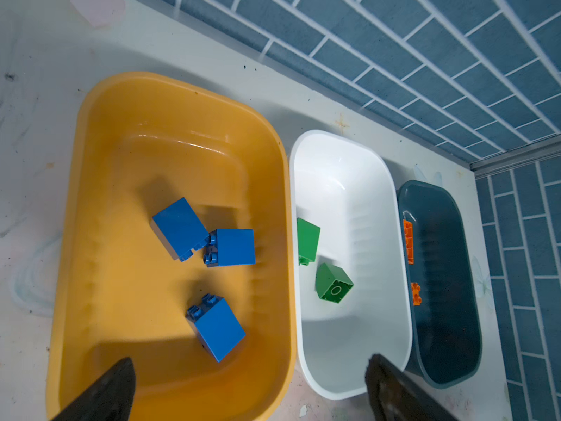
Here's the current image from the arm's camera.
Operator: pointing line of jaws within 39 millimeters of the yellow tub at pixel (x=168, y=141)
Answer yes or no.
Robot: no
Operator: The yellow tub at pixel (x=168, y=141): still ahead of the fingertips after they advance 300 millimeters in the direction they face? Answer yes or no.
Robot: no
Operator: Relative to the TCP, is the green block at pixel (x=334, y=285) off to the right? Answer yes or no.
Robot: yes
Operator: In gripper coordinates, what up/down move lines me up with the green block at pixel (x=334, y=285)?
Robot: down by 94 millimeters
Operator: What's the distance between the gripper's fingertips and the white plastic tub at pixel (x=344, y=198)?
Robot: roughly 294 millimeters
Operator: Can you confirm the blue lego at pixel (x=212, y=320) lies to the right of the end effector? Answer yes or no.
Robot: no
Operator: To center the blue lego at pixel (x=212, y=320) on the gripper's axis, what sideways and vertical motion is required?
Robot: left by 29 millimeters, then down by 67 millimeters
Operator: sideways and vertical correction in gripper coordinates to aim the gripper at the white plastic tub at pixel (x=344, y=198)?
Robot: right by 139 millimeters, then down by 29 millimeters
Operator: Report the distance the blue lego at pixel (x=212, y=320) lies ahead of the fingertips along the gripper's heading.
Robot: roughly 86 millimeters
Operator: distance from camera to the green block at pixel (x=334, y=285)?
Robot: roughly 280 millimeters
